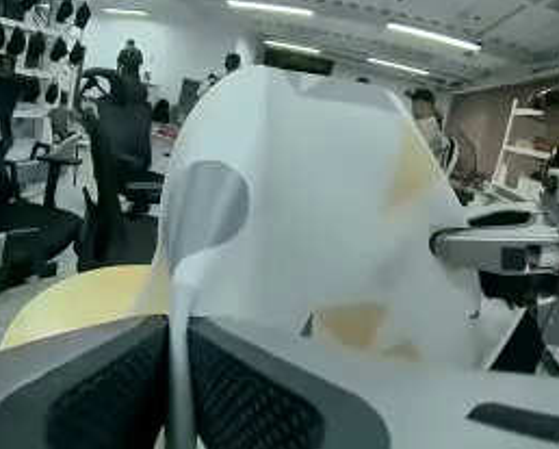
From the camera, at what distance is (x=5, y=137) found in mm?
1836

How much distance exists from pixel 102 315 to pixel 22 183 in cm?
127.2

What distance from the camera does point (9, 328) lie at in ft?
1.438

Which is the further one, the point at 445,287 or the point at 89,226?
the point at 89,226

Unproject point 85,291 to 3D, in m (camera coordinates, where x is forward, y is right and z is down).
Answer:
(0.601, -0.388, 0.156)

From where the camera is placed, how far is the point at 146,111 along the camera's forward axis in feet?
7.398

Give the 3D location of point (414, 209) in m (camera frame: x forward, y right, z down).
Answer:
(0.281, 0.114, -0.010)

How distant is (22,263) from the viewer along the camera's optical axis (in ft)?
2.921

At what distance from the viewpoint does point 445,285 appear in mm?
293

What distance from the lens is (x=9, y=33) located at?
1.751 m

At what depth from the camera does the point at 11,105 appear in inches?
69.11

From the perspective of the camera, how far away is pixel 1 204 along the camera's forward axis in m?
1.224

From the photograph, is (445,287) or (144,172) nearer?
(445,287)

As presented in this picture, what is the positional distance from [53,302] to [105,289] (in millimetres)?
116

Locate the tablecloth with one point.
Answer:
[308,183]

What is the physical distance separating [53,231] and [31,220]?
0.541 feet

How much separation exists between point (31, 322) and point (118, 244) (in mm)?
649

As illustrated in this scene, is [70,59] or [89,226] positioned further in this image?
[70,59]
